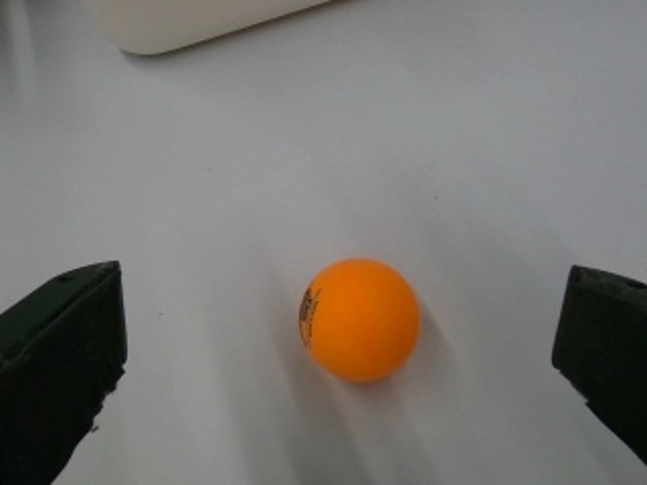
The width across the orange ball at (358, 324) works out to four centimetres.
